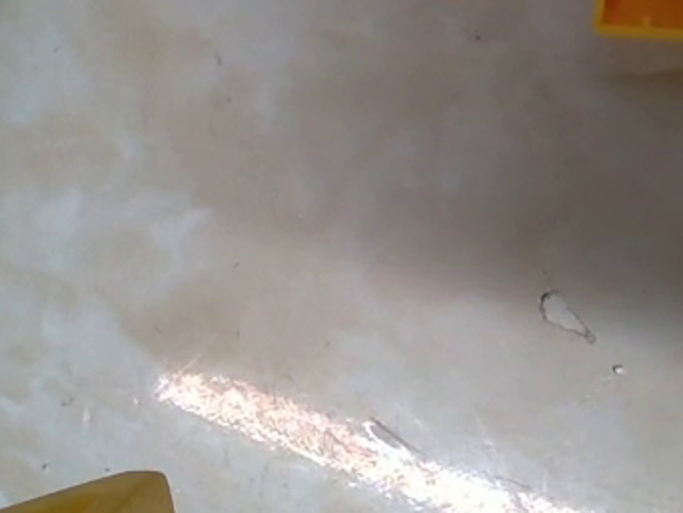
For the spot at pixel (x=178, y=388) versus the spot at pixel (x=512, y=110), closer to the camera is the spot at pixel (x=512, y=110).
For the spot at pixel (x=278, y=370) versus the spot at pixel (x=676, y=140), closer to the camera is the spot at pixel (x=676, y=140).
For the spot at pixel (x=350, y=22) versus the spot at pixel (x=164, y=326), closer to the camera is the spot at pixel (x=350, y=22).
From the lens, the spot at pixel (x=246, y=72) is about 15.9cm away.
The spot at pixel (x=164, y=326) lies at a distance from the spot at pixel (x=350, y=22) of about 7.5cm.
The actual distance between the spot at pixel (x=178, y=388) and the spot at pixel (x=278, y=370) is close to 2.4cm.
